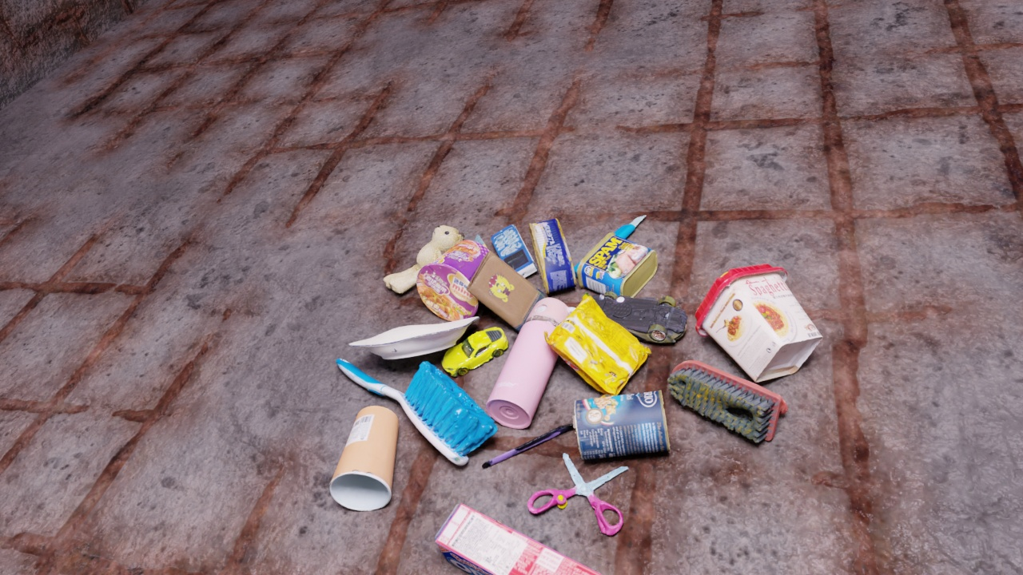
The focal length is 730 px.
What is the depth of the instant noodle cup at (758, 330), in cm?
95.4
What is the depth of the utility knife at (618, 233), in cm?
120.8
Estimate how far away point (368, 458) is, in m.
0.927
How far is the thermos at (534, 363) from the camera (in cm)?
102.5
